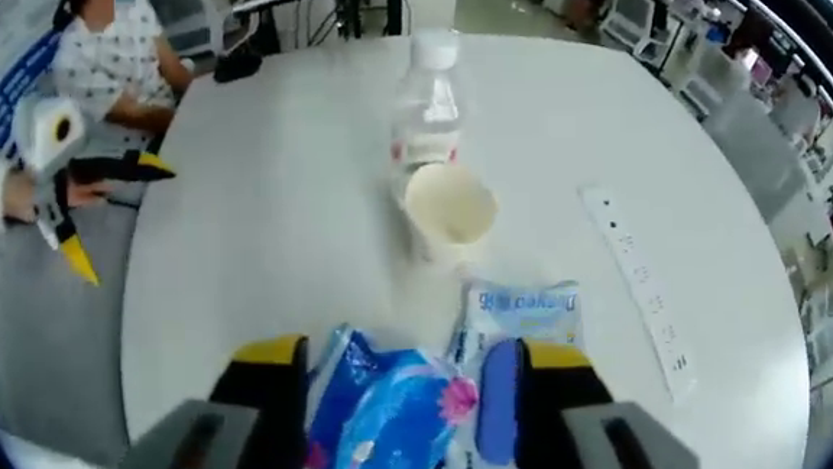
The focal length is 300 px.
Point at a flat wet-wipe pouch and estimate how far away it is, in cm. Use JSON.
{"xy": [519, 313], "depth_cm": 23.6}
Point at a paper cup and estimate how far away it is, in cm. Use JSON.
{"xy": [451, 207], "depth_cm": 22.5}
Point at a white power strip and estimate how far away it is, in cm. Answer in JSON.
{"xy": [637, 287], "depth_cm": 26.1}
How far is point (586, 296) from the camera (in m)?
0.26
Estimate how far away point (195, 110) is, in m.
0.41
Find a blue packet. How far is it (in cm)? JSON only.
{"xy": [378, 423], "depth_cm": 15.9}
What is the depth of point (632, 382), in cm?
20.1
